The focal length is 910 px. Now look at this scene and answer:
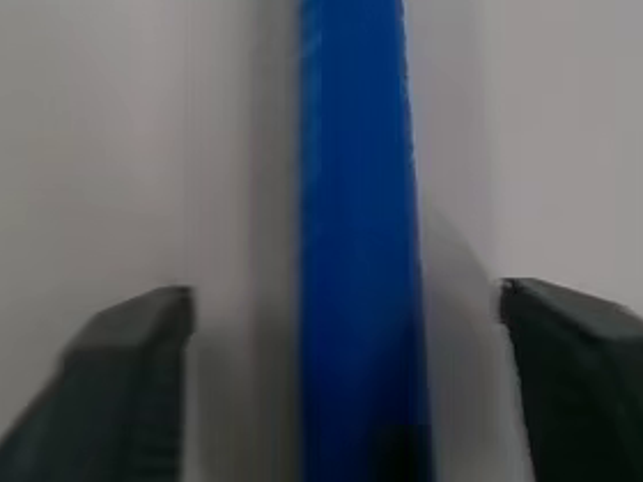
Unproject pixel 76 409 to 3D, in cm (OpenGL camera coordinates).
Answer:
(-1.9, -1.3, -7.0)

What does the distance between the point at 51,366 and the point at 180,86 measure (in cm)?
3.6

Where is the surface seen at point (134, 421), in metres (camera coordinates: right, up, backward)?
(-0.015, -0.014, -0.071)

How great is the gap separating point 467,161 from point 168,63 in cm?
3.8

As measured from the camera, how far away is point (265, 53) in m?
0.112

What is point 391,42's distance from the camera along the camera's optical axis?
3.84 inches

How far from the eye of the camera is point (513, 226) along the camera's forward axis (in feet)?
0.356

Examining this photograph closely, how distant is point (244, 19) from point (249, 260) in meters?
0.031

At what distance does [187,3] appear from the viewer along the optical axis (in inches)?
4.44

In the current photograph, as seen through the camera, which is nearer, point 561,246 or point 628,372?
point 628,372

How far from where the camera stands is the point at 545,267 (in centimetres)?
10.7

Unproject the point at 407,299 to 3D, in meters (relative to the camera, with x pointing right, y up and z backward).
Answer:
(0.008, -0.006, -0.090)

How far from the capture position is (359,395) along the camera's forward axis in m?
0.086

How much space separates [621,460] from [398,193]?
3.5 cm

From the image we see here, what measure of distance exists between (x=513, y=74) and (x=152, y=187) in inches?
1.84

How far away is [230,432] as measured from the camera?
0.324 ft

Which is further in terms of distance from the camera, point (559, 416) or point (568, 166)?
point (568, 166)

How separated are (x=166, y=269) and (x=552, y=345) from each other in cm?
4.4

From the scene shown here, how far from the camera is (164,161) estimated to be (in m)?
0.107

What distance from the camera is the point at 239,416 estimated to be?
0.099 meters
